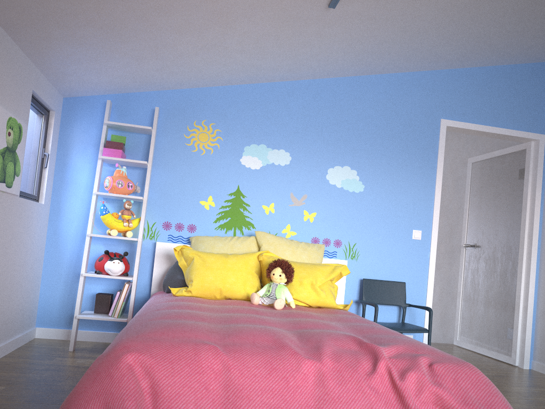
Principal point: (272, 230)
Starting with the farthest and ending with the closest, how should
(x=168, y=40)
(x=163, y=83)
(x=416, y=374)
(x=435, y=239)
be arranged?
(x=435, y=239)
(x=163, y=83)
(x=168, y=40)
(x=416, y=374)

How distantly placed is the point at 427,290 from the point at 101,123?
302 cm

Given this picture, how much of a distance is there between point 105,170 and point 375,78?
238 cm

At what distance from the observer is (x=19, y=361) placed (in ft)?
9.44

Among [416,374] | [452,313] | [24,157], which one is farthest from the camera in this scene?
[452,313]

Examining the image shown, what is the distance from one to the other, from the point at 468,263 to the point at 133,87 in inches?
149

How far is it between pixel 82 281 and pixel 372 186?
242 centimetres

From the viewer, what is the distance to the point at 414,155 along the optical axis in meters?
4.11

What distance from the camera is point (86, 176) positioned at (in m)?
3.65

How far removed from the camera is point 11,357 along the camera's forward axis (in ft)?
9.65

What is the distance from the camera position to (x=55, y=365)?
2.86 metres

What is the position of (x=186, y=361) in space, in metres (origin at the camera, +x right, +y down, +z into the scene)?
(-0.31, 0.47, 1.68)

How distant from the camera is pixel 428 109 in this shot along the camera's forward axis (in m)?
4.14

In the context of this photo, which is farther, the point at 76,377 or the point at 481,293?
the point at 481,293

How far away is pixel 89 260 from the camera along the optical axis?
3635 millimetres

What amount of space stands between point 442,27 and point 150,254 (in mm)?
2696

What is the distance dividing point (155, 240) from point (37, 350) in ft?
3.69

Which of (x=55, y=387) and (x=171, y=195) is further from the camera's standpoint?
(x=171, y=195)

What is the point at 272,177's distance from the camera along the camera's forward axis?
3.89m

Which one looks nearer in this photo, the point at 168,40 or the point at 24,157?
the point at 168,40

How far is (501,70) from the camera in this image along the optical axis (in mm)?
4273

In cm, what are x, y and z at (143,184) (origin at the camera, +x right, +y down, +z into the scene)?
(-101, -36, 372)

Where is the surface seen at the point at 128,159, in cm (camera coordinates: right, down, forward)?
(-107, -52, 348)
